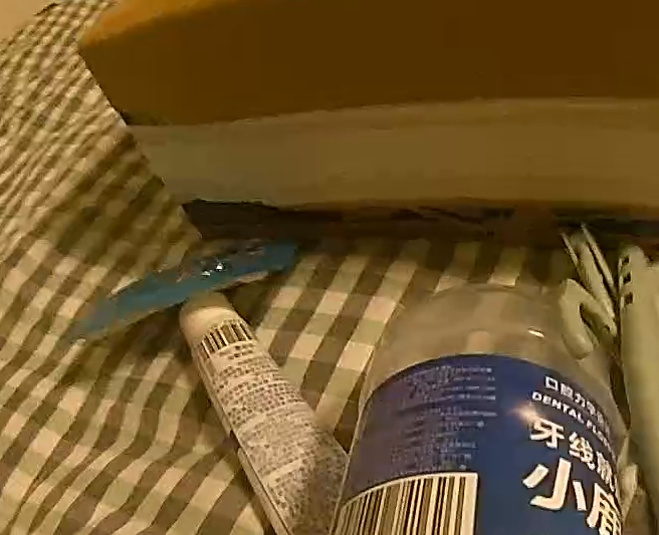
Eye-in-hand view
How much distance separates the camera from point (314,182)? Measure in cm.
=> 22.2 centimeters.
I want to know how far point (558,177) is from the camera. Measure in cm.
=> 18.3 centimeters.
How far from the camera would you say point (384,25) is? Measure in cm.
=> 16.4 centimeters.
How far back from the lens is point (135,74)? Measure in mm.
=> 210 millimeters.
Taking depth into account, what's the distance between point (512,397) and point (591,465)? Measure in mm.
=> 19 millimeters.
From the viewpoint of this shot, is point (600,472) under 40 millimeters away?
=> No.
